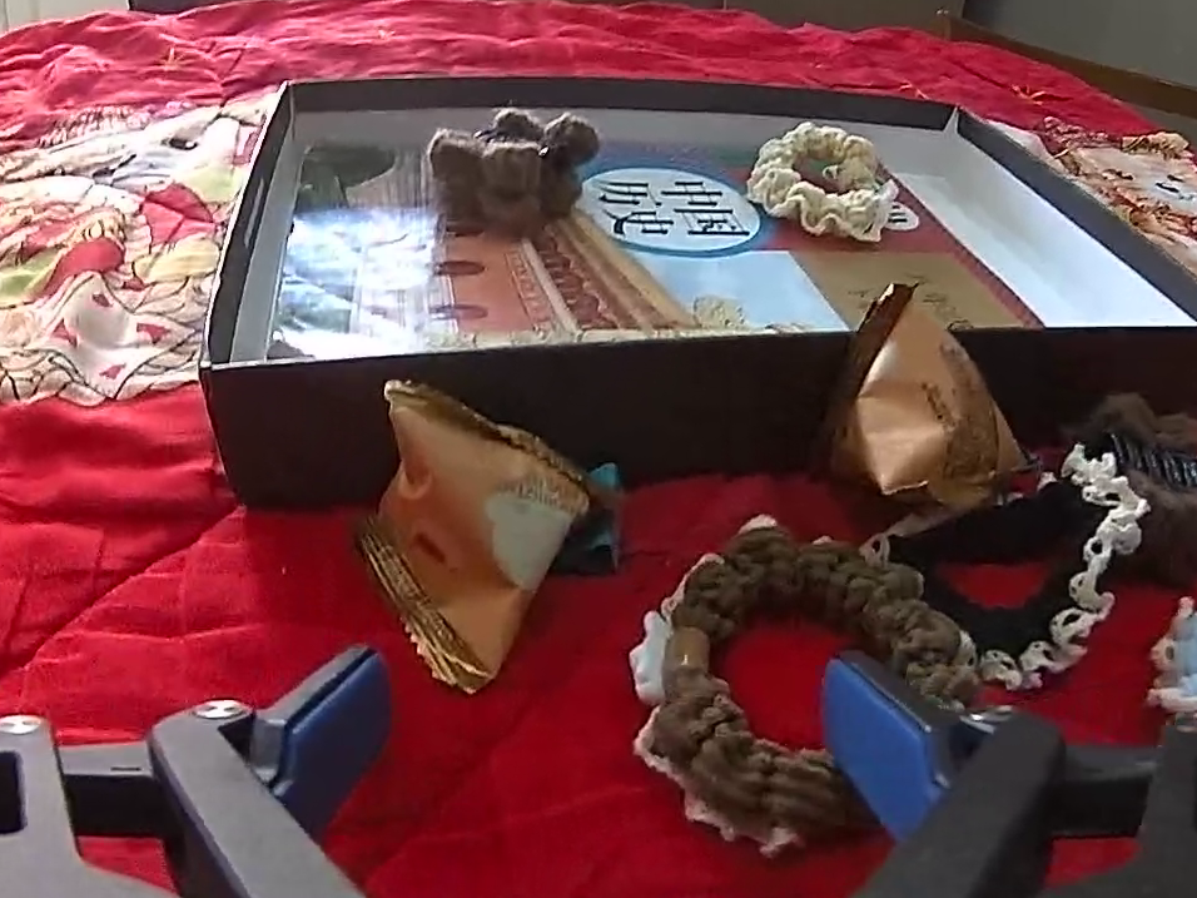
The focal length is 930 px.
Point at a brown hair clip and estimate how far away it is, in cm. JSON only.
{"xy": [507, 158], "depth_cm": 30.3}
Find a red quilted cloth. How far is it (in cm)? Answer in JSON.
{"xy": [0, 584], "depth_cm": 18.0}
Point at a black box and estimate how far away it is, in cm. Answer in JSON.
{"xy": [726, 408], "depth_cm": 22.3}
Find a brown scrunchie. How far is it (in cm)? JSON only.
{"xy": [764, 671], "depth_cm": 18.6}
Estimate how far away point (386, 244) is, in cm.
30.6
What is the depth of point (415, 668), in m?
0.18
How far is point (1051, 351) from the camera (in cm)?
23.7
